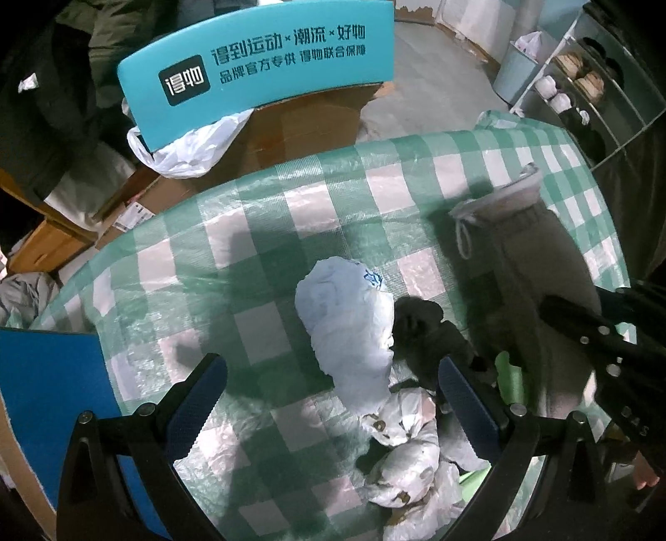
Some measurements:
Let me know the depth of the grey garment at [540, 261]. No need to be exact.
=> Around 4 inches
What distance is the white plastic bag at [343, 301] from the camera at? No need to be exact.
=> Around 5 inches
Find the distance between the patterned cloth and the camera. No need to be exact.
=> Around 6 inches
How wide is the white plastic bag at [343, 301], for grasping purposes? No need to be exact.
=> Around 2 inches
